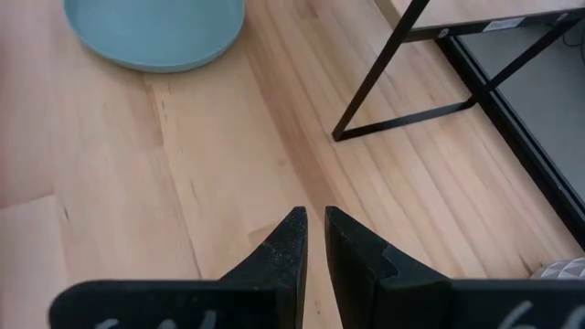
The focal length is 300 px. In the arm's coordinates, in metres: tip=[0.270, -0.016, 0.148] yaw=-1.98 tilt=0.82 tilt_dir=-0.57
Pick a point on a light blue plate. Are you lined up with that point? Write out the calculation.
Light blue plate: pixel (159, 36)
Where the gripper would land if lowered straight down: (270, 268)
Offset right in the picture ~ -0.133 m
Offset up in the picture ~ 0.238 m
Picture right, in the arm's axes = (cos(yaw), sin(yaw)) = (cos(-1.98), sin(-1.98)) = (-0.398, -0.917)
Picture up, in the arm's axes = (-sin(yaw), cos(yaw)) = (0.917, -0.398)
Move = offset right * picture right + offset up * picture up = -0.133 * (-0.398, -0.917) + 0.238 * (0.917, -0.398) = (0.271, 0.027) m
Target = tip + move = (0.270, -0.016) + (0.271, 0.027) = (0.541, 0.011) m
Distance to move = sqrt(0.271**2 + 0.027**2) = 0.272 m
Lined up (within 0.02 m)? 0.272 >= 0.02, so no
